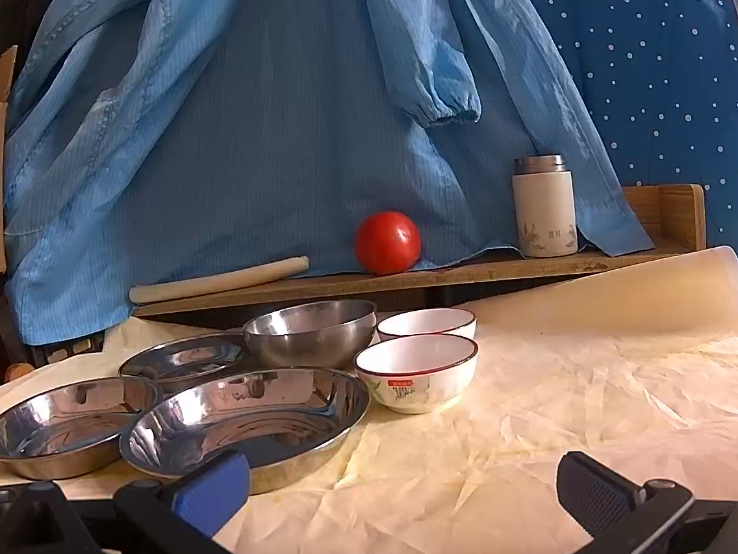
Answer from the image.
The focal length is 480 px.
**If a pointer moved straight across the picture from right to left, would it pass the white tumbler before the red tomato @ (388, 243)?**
Yes

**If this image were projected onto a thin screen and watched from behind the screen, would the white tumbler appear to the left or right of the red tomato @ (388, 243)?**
Left

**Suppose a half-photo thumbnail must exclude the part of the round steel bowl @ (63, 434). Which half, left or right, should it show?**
Right

